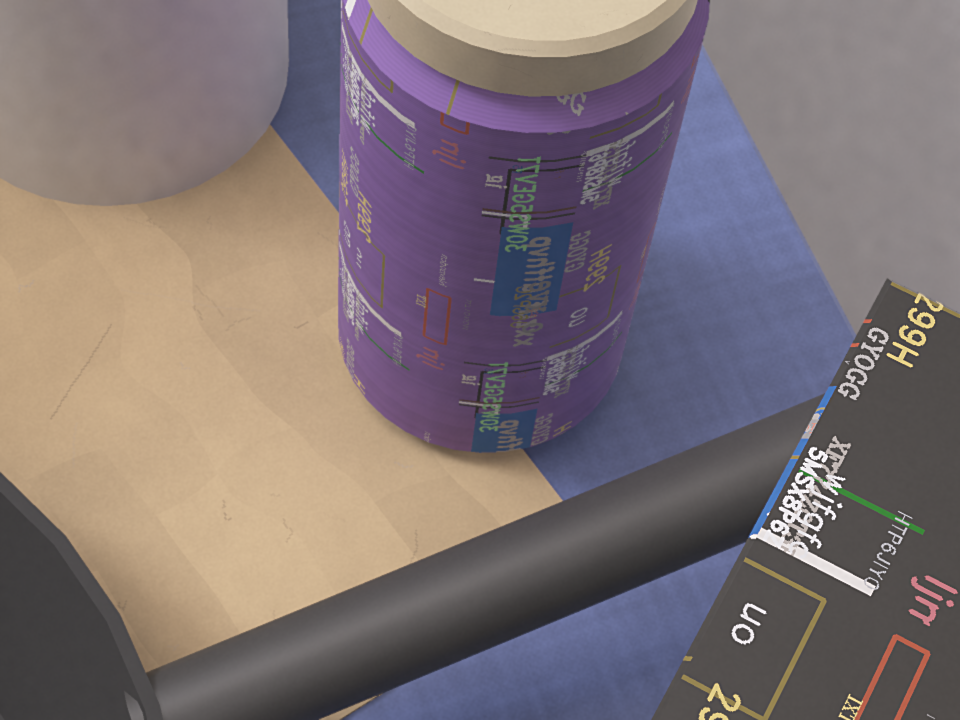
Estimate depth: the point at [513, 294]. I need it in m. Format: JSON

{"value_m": 0.405}

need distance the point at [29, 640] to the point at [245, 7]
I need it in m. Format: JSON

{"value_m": 0.154}

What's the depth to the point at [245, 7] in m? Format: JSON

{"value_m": 0.464}

